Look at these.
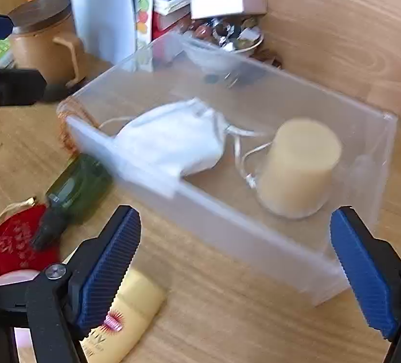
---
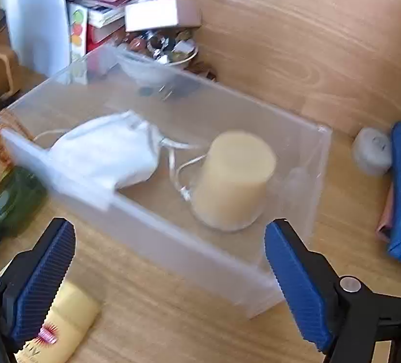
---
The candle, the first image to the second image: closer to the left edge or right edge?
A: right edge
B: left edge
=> B: left edge
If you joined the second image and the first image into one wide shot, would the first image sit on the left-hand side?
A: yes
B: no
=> A: yes
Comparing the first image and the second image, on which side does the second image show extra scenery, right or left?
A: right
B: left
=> A: right
